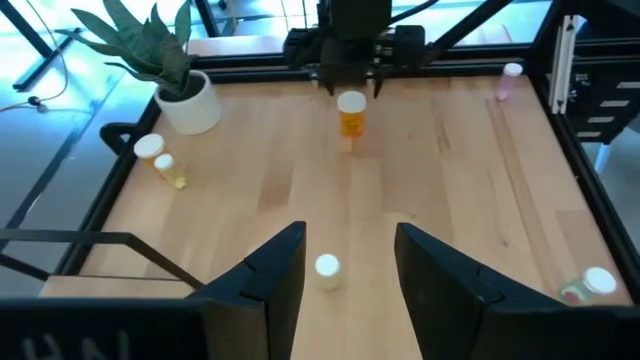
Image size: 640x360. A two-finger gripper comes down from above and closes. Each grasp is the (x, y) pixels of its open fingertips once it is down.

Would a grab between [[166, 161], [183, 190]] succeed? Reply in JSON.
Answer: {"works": false, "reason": "finger_hits_object"}

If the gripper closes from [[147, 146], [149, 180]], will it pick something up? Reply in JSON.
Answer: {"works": false, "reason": "blocked"}

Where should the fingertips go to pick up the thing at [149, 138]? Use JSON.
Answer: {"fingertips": [[141, 172], [179, 153]]}

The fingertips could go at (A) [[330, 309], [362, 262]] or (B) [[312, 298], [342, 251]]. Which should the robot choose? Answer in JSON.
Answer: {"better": "B", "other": "slips"}

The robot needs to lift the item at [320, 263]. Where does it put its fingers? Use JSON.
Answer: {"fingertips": [[310, 279], [348, 270]]}

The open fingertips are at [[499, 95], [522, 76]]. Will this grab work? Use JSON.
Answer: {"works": true}

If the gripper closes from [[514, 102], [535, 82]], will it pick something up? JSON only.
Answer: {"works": false, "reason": "misses"}

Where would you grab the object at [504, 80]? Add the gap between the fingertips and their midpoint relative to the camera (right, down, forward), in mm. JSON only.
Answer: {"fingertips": [[493, 79], [520, 87]], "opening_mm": 46, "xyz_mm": [316, -171, 552]}

